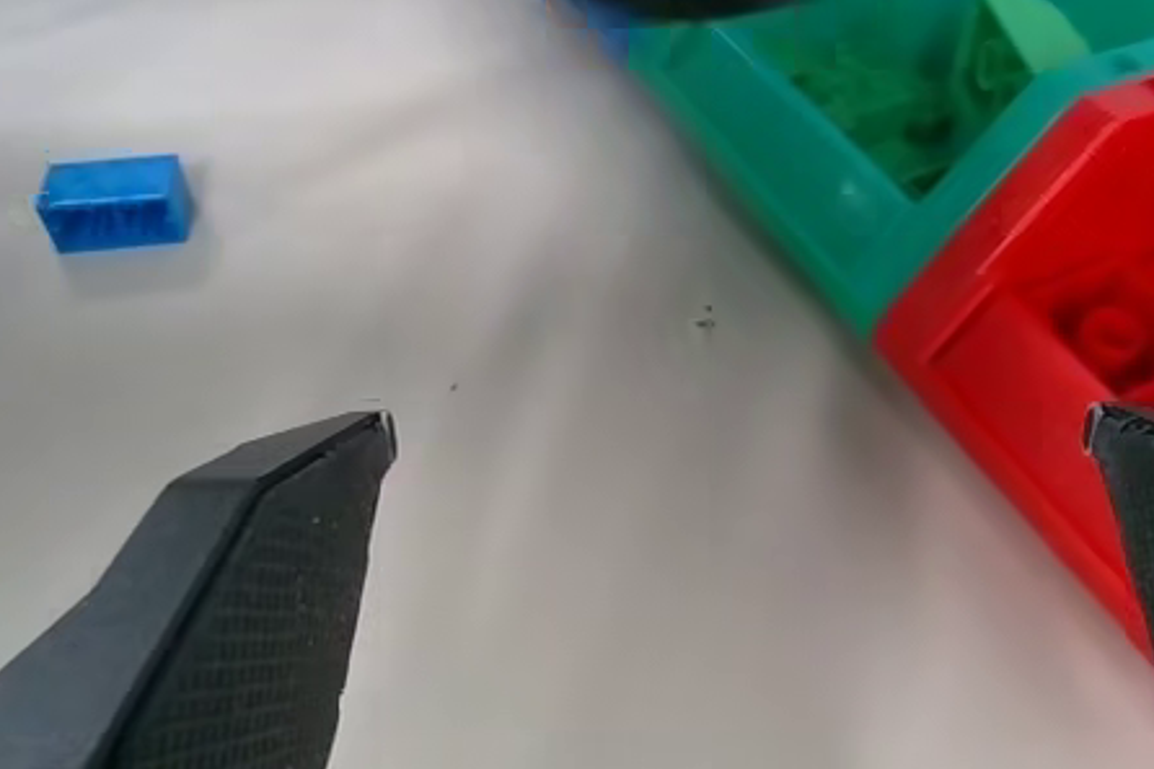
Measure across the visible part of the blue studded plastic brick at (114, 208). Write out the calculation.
Real span ≈ 2.1 cm
Opposite edges: (110, 161), (118, 246)
Span in pixels = √((118 − 110)² + (246 − 161)²) = 85 px
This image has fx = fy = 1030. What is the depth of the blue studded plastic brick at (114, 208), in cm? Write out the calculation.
Depth = focal length × real span / span in pixels = 1030 × 2.1 / 85 = 25.4 cm
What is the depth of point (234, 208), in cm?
28.1
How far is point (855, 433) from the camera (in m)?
0.24
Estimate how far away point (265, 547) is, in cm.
7.3
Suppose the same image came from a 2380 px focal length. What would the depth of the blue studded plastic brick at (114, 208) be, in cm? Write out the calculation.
Depth = focal length × real span / span in pixels = 2380 × 2.1 / 85 = 58.8 cm
